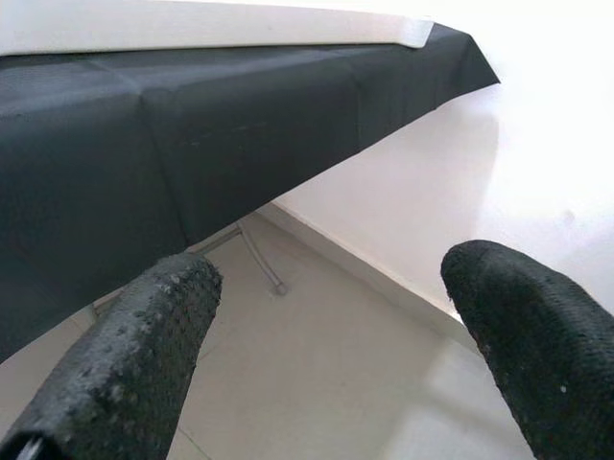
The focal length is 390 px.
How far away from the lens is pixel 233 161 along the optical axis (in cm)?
26.5

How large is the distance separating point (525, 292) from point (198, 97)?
0.695ft

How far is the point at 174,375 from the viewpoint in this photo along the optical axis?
0.072 metres

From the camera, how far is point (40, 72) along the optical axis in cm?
19.7

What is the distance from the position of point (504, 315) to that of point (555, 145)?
70.0cm

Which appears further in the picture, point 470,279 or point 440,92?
point 440,92

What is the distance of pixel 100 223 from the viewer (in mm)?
204

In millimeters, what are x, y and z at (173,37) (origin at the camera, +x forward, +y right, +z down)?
(256, -89, -126)

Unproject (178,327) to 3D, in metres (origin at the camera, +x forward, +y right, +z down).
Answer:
(0.074, -0.025, 0.019)

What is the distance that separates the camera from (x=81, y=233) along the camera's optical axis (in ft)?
0.649

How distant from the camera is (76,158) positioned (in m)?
0.184

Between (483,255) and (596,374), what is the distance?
3.4 cm

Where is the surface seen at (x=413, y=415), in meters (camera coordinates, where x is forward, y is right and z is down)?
(0.825, 0.220, 0.395)

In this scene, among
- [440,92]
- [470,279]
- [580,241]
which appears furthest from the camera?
[580,241]

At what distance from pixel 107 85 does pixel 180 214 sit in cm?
8.2

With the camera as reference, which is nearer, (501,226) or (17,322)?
(17,322)

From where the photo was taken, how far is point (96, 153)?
0.626 feet

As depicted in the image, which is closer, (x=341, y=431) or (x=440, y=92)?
(x=440, y=92)

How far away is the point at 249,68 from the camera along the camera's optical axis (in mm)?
266

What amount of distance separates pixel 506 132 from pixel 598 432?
2.371 ft

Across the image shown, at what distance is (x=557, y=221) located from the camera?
2.289ft

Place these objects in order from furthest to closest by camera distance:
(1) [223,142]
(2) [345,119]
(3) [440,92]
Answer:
(3) [440,92] → (2) [345,119] → (1) [223,142]

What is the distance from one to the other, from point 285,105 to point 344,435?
0.719 m
